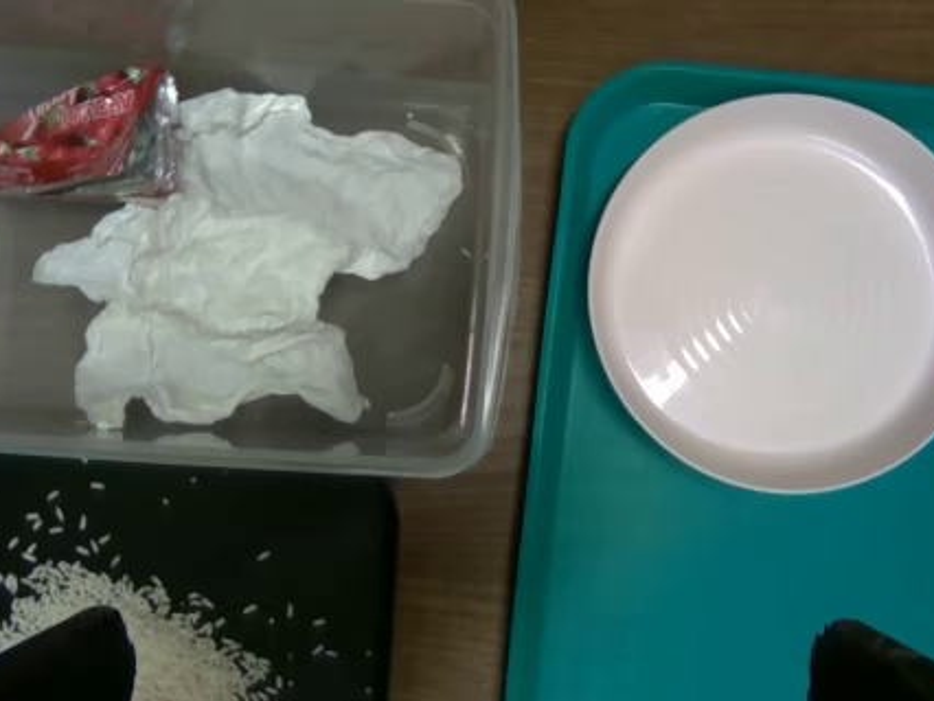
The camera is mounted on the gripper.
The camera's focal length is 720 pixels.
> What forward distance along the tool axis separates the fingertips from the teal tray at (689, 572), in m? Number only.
0.203
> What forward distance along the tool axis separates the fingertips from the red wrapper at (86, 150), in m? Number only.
0.263
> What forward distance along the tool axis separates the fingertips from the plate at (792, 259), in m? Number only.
0.272
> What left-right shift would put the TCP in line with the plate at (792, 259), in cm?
right: 15.5
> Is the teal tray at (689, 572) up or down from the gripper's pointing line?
down
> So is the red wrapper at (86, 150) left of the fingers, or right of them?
left
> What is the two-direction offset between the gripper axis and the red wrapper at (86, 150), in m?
left: 0.175 and up: 0.032
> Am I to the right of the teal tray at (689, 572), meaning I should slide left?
no
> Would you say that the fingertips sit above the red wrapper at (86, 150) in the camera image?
no
